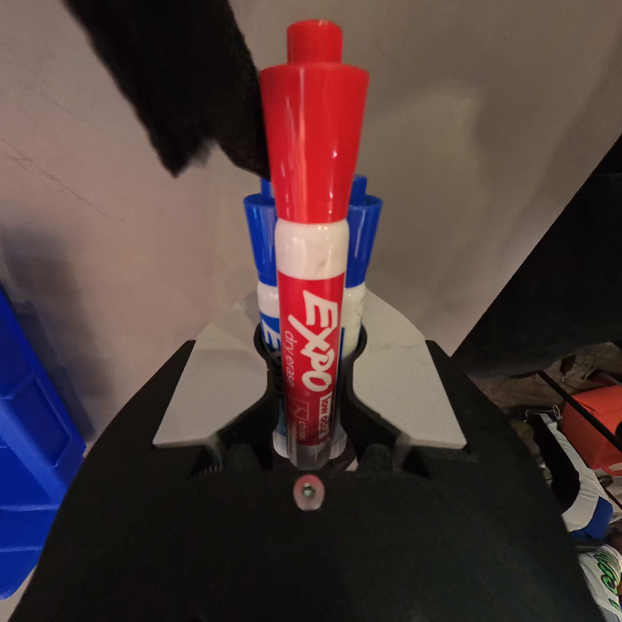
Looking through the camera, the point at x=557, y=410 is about 158 centimetres away.
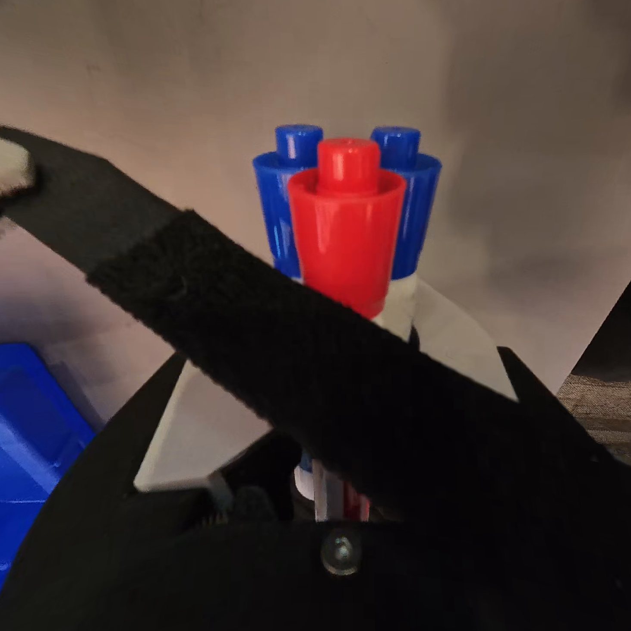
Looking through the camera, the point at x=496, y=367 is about 8 centimetres away.
